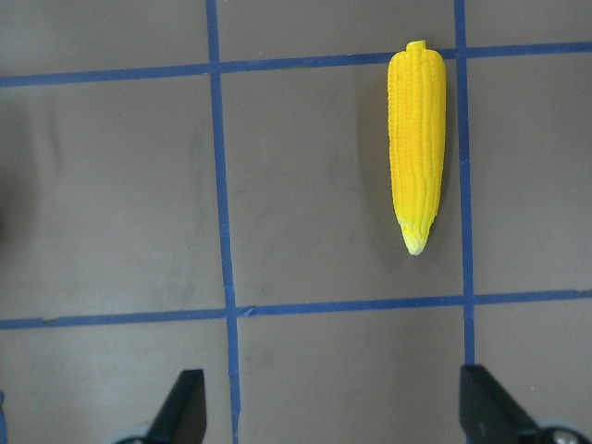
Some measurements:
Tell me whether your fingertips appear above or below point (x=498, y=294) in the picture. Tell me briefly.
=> In the picture, the fingertips are below point (x=498, y=294).
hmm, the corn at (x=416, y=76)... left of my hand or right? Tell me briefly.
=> Right, as far as I can tell.
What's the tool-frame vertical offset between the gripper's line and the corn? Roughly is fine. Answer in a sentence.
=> That's 0.16 m up, gripper frame.
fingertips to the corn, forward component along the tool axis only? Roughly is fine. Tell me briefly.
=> 0.23 m from the fingertips.
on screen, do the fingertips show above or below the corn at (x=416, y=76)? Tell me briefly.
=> The fingertips appear below the corn at (x=416, y=76) in the photo.
